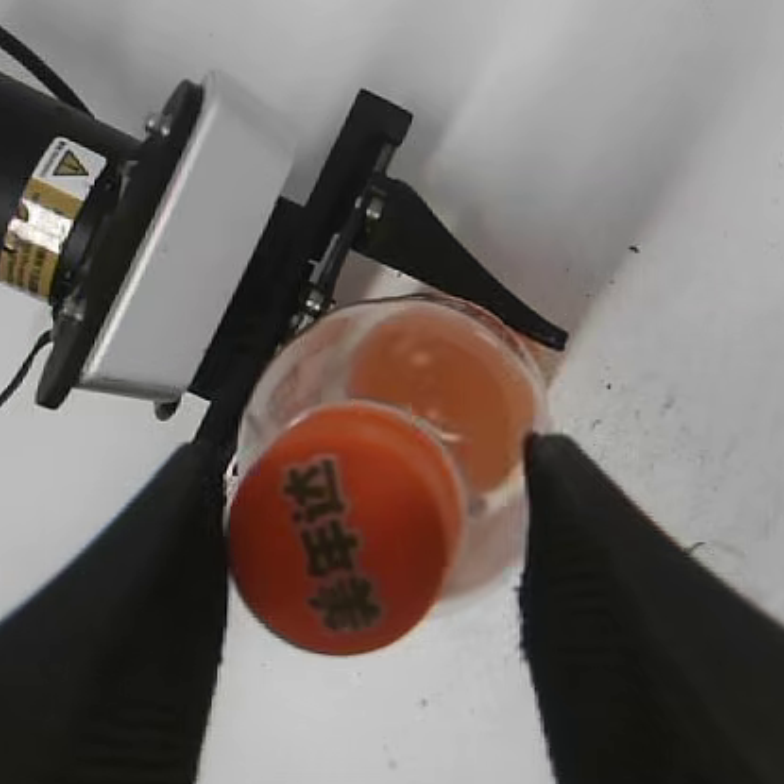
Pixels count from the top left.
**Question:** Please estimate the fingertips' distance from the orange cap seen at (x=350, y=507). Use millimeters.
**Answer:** 5 millimeters

